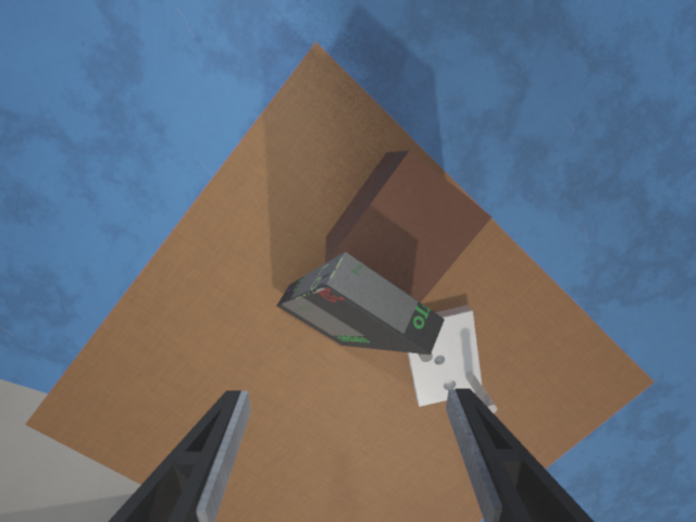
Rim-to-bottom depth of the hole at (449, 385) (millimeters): 4 mm
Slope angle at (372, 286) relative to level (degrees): 34°
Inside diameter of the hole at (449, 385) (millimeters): 11 mm
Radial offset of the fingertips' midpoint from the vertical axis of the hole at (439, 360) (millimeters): 118 mm
